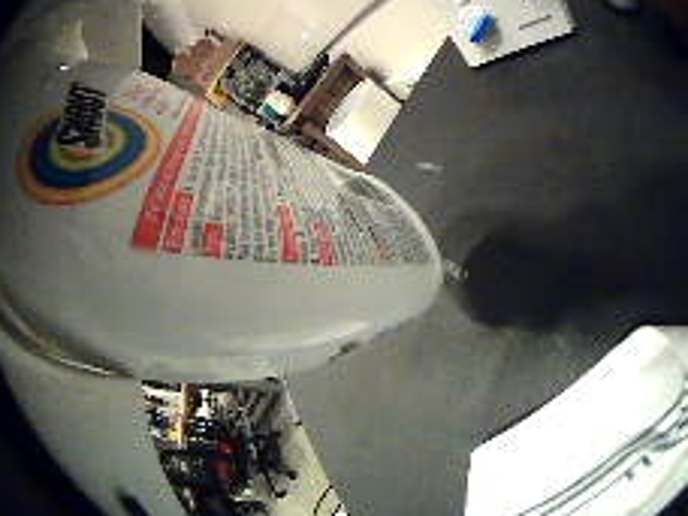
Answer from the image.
### From where this photo was taken, how far away is the table at 577,155 in cm?
10.6

### depth of point 520,387
Report lengths in cm.
11.7

### Would point 426,70 be more than 70 cm from the camera in this shot?
no

### What's the z-distance of point 363,110 from the camera in cm?
68.0

### What depth does the camera see point 511,188 at in cm?
15.5

